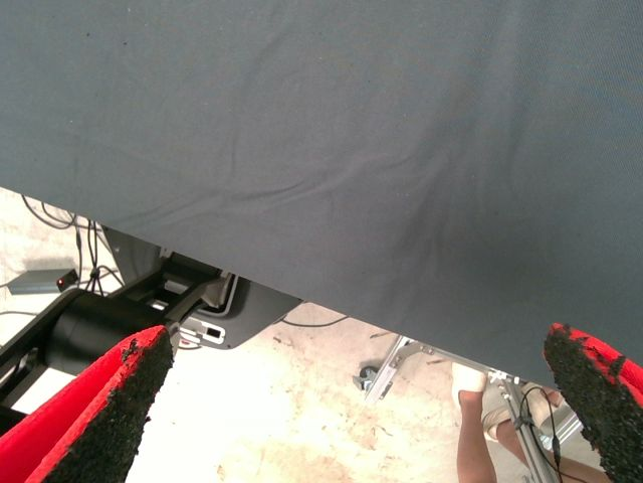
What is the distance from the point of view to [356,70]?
0.845 ft

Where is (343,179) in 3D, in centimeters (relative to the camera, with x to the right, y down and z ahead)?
(1.1, -4.2, 28.8)

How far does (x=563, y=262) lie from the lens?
29.7cm

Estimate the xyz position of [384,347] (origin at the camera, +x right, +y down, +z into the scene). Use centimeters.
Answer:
(22.8, 44.9, 155.6)

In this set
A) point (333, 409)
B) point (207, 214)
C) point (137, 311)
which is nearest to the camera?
point (207, 214)

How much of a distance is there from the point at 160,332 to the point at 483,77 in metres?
0.248

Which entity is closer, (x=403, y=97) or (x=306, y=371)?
(x=403, y=97)

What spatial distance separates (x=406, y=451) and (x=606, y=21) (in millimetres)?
1885

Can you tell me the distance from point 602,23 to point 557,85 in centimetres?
3.9

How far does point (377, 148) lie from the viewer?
27.7 cm

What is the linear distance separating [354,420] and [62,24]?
175.8 centimetres

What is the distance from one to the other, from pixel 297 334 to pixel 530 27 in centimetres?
145.2

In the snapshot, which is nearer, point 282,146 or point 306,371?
point 282,146

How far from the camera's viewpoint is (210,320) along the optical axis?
1.090m

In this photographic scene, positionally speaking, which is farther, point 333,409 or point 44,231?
point 333,409

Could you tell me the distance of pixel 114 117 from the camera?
0.925 feet

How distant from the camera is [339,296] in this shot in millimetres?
328

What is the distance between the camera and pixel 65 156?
0.298 m

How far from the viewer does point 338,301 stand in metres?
0.330

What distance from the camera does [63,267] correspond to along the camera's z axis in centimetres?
147.7

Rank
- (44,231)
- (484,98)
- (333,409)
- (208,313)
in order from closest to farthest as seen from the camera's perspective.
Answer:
(484,98)
(208,313)
(44,231)
(333,409)

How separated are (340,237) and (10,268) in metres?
1.722

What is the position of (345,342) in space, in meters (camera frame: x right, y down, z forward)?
(0.070, 0.431, 1.564)
